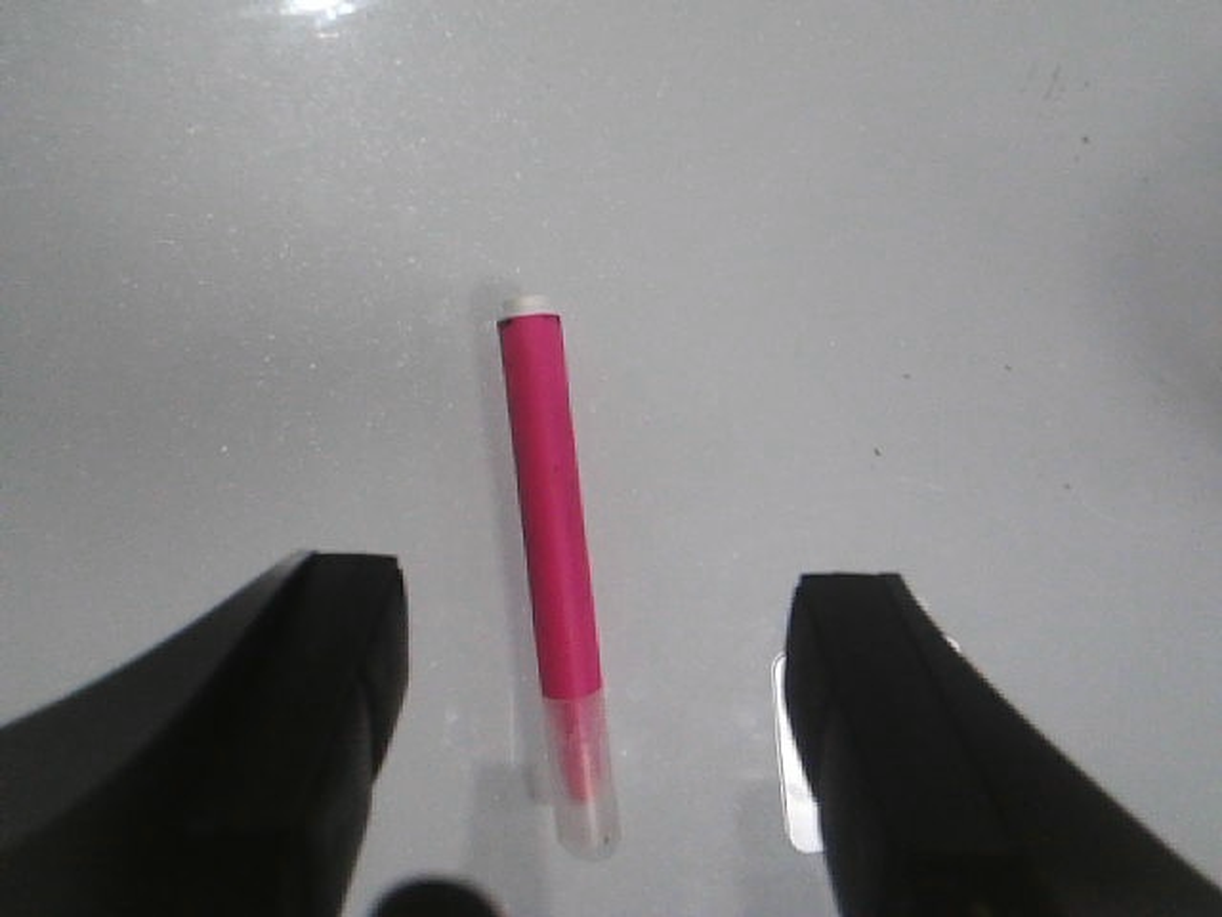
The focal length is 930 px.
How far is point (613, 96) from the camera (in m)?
0.247
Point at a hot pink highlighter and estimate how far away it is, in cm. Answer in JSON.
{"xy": [531, 339], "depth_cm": 22.4}
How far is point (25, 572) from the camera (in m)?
0.223
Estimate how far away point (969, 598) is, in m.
0.254
